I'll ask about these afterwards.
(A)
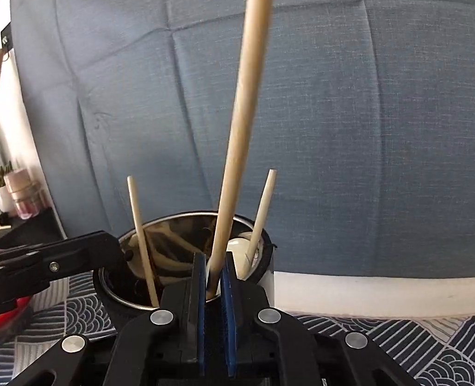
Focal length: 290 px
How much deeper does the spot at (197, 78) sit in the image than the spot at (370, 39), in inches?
The depth gap between the spot at (370, 39) and the farther spot at (197, 78) is 2.9 in.
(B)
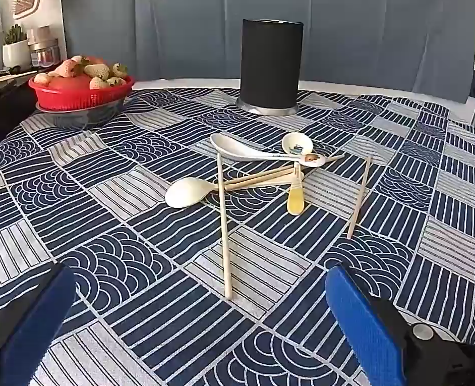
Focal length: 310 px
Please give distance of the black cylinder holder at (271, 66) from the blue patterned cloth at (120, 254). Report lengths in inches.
The distance from the black cylinder holder at (271, 66) to the blue patterned cloth at (120, 254) is 15.2 in.
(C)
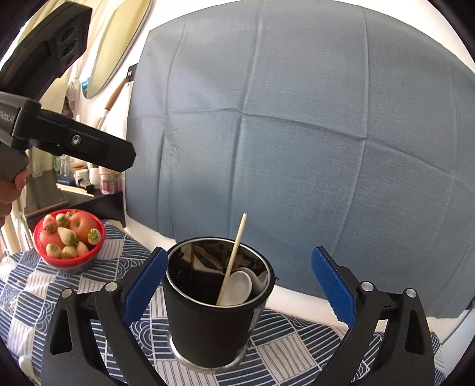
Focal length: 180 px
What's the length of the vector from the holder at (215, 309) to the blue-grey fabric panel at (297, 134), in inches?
The vector from the holder at (215, 309) to the blue-grey fabric panel at (297, 134) has a length of 10.0 in.
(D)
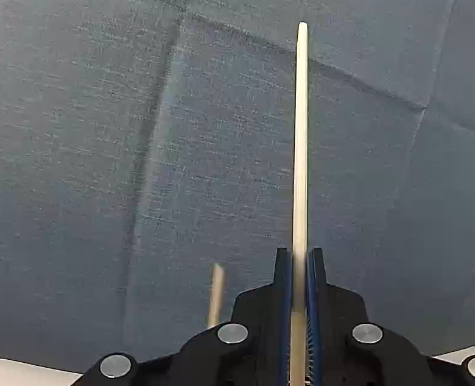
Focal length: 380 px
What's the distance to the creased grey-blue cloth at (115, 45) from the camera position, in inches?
The camera is separated from the creased grey-blue cloth at (115, 45) by 8.0 in.
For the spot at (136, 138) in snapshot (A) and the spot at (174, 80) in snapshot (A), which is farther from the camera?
Comparing how far the spot at (136, 138) in snapshot (A) and the spot at (174, 80) in snapshot (A) are from the camera, the farther is the spot at (136, 138) in snapshot (A).
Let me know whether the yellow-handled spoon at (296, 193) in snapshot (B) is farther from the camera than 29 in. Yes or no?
No
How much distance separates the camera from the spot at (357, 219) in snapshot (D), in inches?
Measured from the camera, the spot at (357, 219) in snapshot (D) is 11.8 in away.
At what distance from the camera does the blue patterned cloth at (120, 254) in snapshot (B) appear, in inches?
The blue patterned cloth at (120, 254) in snapshot (B) is at a depth of 9.2 in.
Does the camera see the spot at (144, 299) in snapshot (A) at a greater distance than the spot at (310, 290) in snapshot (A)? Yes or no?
No
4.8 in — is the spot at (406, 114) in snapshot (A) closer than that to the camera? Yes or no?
No
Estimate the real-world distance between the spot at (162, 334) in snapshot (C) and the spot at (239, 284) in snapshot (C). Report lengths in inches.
The distance separating the spot at (162, 334) in snapshot (C) and the spot at (239, 284) in snapshot (C) is roughly 6.1 in.
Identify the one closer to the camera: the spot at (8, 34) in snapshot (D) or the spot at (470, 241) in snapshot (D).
Measured from the camera, the closer of the spot at (8, 34) in snapshot (D) and the spot at (470, 241) in snapshot (D) is the spot at (8, 34) in snapshot (D).
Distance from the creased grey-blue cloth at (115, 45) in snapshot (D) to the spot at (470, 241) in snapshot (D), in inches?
In the real scene, the spot at (470, 241) in snapshot (D) and the creased grey-blue cloth at (115, 45) in snapshot (D) are separated by 15.7 in, point to point.
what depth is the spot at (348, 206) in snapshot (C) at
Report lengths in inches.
From the look of it, the spot at (348, 206) in snapshot (C) is 9.7 in from the camera.
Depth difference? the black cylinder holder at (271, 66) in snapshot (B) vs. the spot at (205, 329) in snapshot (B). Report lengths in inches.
Along the optical axis, the black cylinder holder at (271, 66) in snapshot (B) lies beyond the spot at (205, 329) in snapshot (B) by 11.5 in.
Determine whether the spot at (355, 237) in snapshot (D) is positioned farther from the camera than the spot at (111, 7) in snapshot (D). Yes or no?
Yes
